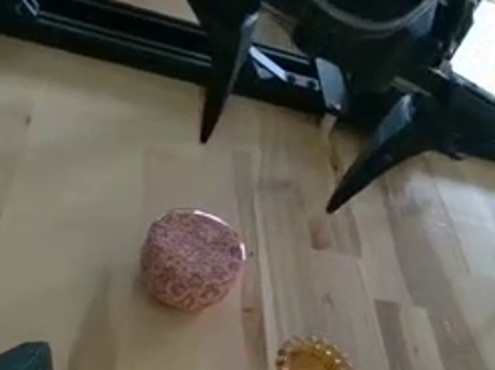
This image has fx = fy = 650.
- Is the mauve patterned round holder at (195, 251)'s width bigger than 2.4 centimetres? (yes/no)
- yes
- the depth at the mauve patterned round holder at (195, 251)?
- around 39.8 centimetres
